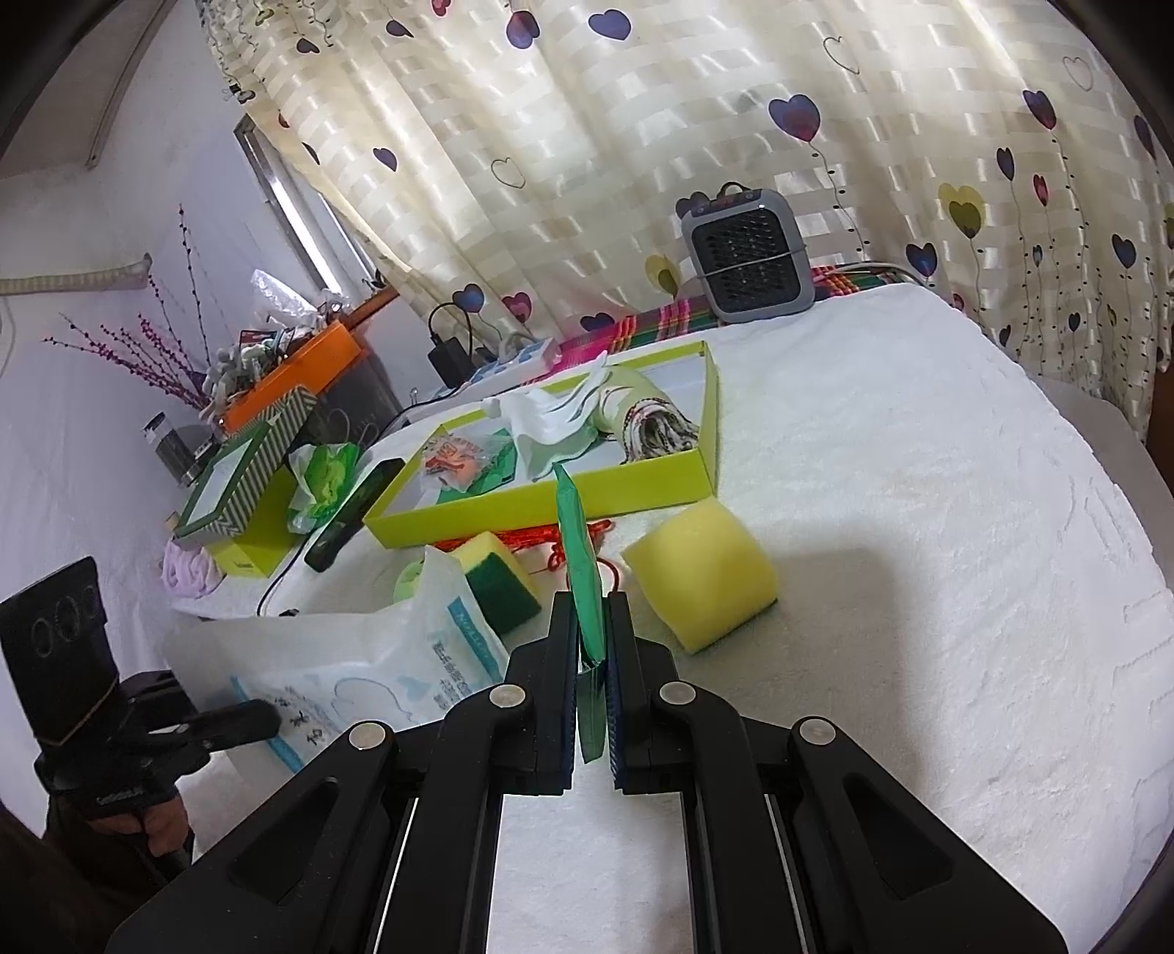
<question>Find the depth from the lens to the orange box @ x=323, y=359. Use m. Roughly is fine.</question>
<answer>0.61</answer>
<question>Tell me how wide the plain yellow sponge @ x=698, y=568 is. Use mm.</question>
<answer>51</answer>
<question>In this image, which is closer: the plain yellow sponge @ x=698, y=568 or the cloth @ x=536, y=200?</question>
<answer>plain yellow sponge</answer>
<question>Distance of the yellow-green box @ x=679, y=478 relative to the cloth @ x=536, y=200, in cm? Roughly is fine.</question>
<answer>46</answer>
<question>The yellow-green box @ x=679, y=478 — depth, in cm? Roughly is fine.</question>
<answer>24</answer>
